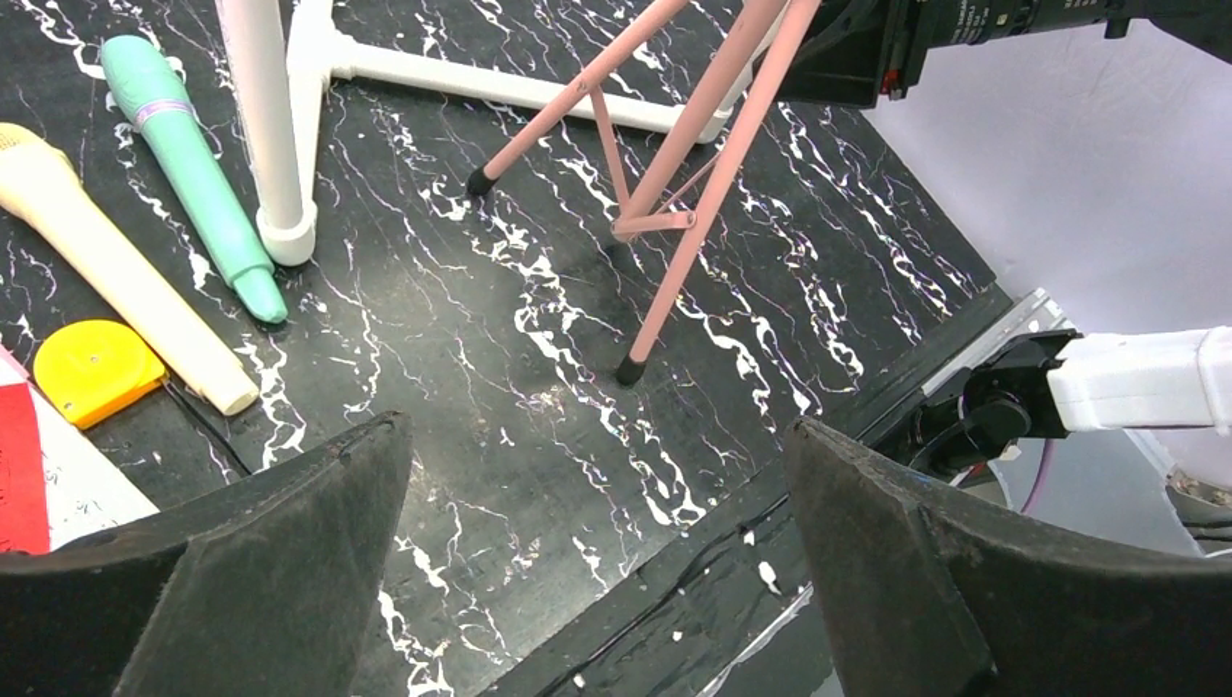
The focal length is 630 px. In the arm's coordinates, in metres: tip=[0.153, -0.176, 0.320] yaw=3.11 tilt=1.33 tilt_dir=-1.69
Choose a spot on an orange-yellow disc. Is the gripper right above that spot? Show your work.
Orange-yellow disc: at (95, 371)
Where the gripper would land: (443, 569)
Error right in the picture ≈ -0.221 m
Error up in the picture ≈ 0.102 m
Picture right, in the arm's axes = (cos(yaw), sin(yaw)) = (cos(3.11), sin(3.11)) = (-1.000, 0.032)
Picture up, in the arm's axes = (-sin(yaw), cos(yaw)) = (-0.032, -1.000)
Move = error right × picture right + error up × picture up = -0.221 × (-1.000, 0.032) + 0.102 × (-0.032, -1.000) = (0.218, -0.109) m
Target = tip + move = (0.153, -0.176) + (0.218, -0.109) = (0.371, -0.285) m
Distance to move = √(0.218² + (-0.109)²) = 0.244 m
Lined up (within 0.02 m)? 0.244 ≥ 0.02, so no
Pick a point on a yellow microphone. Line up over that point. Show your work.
Yellow microphone: at (103, 247)
Where the gripper would land: (443, 569)
Error right in the picture ≈ -0.235 m
Error up in the picture ≈ 0.179 m
Picture right, in the arm's axes = (cos(yaw), sin(yaw)) = (cos(3.11), sin(3.11)) = (-1.000, 0.032)
Picture up, in the arm's axes = (-sin(yaw), cos(yaw)) = (-0.032, -1.000)
Move = error right × picture right + error up × picture up = -0.235 × (-1.000, 0.032) + 0.179 × (-0.032, -1.000) = (0.229, -0.187) m
Target = tip + move = (0.153, -0.176) + (0.229, -0.187) = (0.382, -0.363) m
Distance to move = √(0.229² + (-0.187)²) = 0.296 m
Lined up before the move (within 0.02 m)? 0.296 ≥ 0.02, so no
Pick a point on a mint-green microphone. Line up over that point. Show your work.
Mint-green microphone: at (189, 160)
Where the gripper would land: (443, 569)
Error right in the picture ≈ -0.206 m
Error up in the picture ≈ 0.256 m
Picture right, in the arm's axes = (cos(yaw), sin(yaw)) = (cos(3.11), sin(3.11)) = (-1.000, 0.032)
Picture up, in the arm's axes = (-sin(yaw), cos(yaw)) = (-0.032, -1.000)
Move = error right × picture right + error up × picture up = -0.206 × (-1.000, 0.032) + 0.256 × (-0.032, -1.000) = (0.198, -0.263) m
Target = tip + move = (0.153, -0.176) + (0.198, -0.263) = (0.351, -0.439) m
Distance to move = √(0.198² + (-0.263)²) = 0.329 m
Lined up before the move (within 0.02 m)? 0.329 ≥ 0.02, so no
